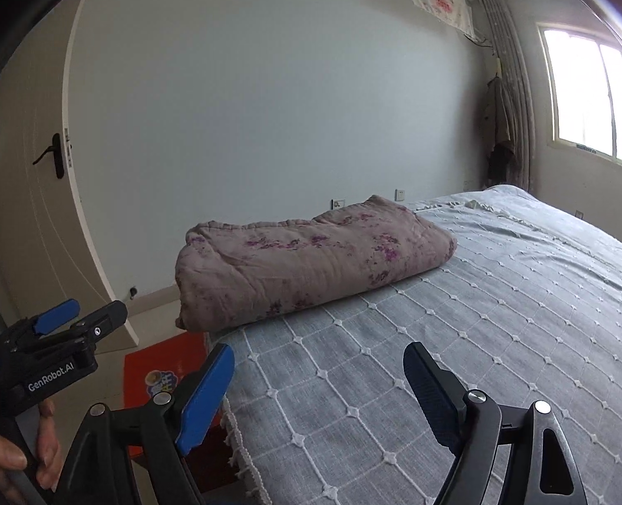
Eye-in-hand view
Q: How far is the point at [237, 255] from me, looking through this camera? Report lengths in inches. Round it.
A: 16 inches from the camera.
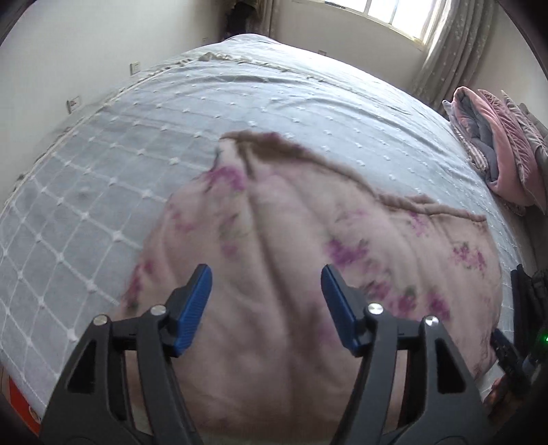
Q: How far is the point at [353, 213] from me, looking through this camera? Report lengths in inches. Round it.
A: 8 inches from the camera.
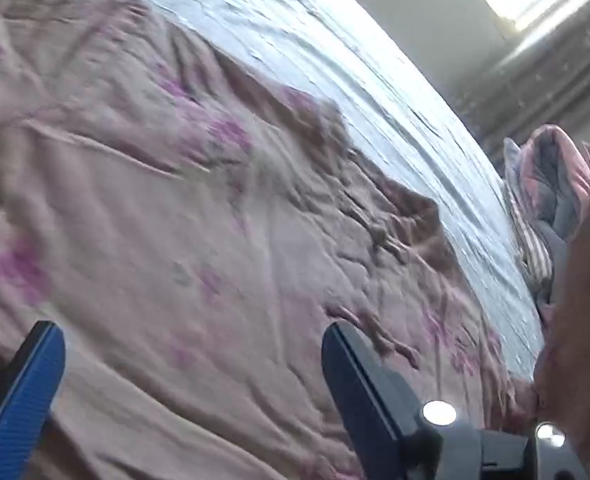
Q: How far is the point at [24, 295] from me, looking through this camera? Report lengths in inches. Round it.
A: 5 inches from the camera.
